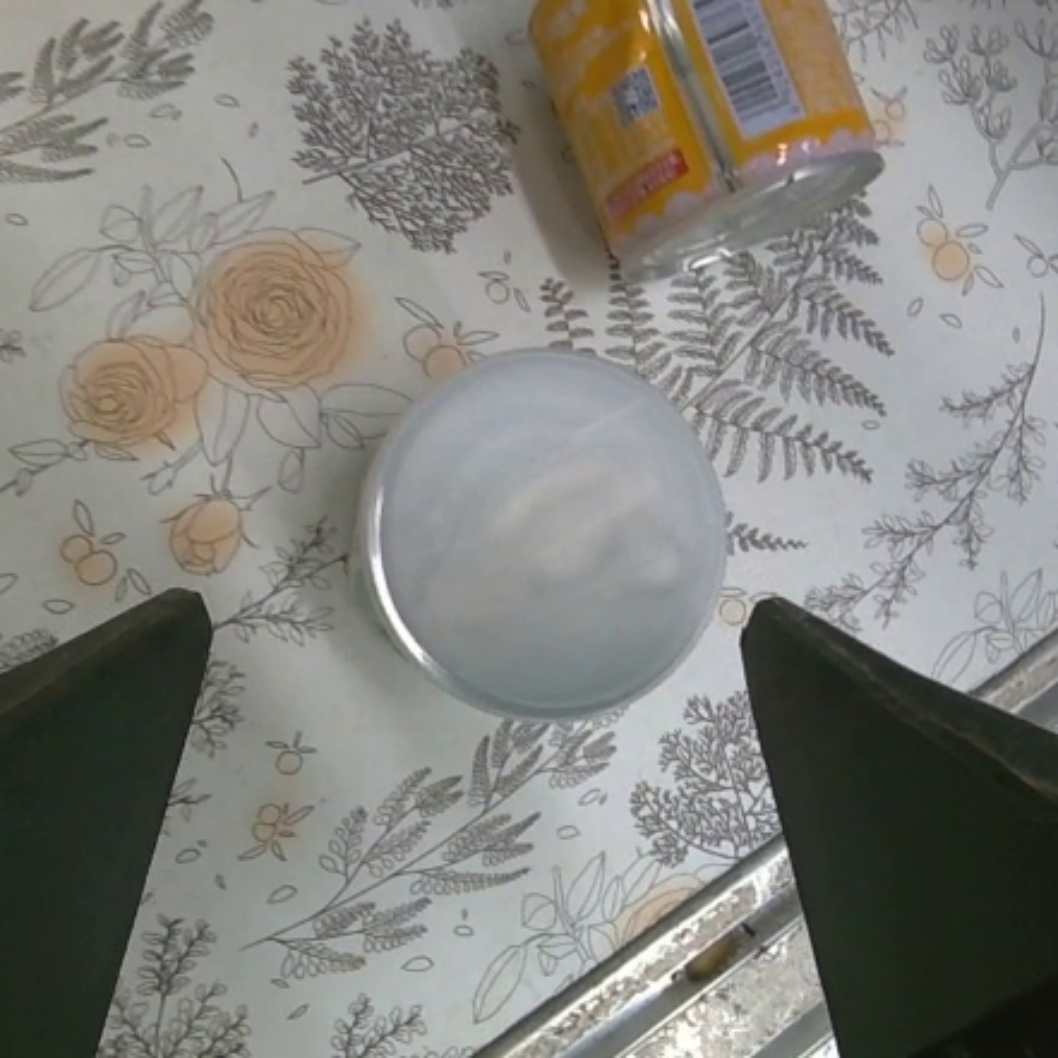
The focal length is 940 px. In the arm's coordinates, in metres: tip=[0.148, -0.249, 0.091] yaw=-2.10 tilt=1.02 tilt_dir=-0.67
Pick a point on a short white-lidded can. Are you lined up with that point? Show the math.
Short white-lidded can: pixel (538, 560)
Where the gripper would land if lowered vertically: (449, 618)
Offset right in the picture ~ 0.016 m
Offset up in the picture ~ 0.010 m
Picture right, in the arm's axes = (cos(yaw), sin(yaw)) = (cos(-2.10), sin(-2.10)) = (-0.505, -0.863)
Picture up, in the arm's axes = (-sin(yaw), cos(yaw)) = (0.863, -0.505)
Move = offset right * picture right + offset up * picture up = 0.016 * (-0.505, -0.863) + 0.010 * (0.863, -0.505) = (0.001, -0.019) m
Goal = tip + move = (0.148, -0.249) + (0.001, -0.019) = (0.149, -0.268) m
Distance to move = sqrt(0.001**2 + (-0.019)**2) = 0.019 m
Lined up (within 0.02 m)? 0.019 < 0.02, so yes
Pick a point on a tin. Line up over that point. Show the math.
Tin: pixel (682, 27)
Where the gripper would land if lowered vertically: (449, 618)
Offset right in the picture ~ 0.051 m
Offset up in the picture ~ 0.125 m
Picture right, in the arm's axes = (cos(yaw), sin(yaw)) = (cos(-2.10), sin(-2.10)) = (-0.505, -0.863)
Picture up, in the arm's axes = (-sin(yaw), cos(yaw)) = (0.863, -0.505)
Move = offset right * picture right + offset up * picture up = 0.051 * (-0.505, -0.863) + 0.125 * (0.863, -0.505) = (0.082, -0.107) m
Goal = tip + move = (0.148, -0.249) + (0.082, -0.107) = (0.230, -0.356) m
Distance to move = sqrt(0.082**2 + (-0.107)**2) = 0.135 m
Lined up already (within 0.02 m)? 0.135 >= 0.02, so no
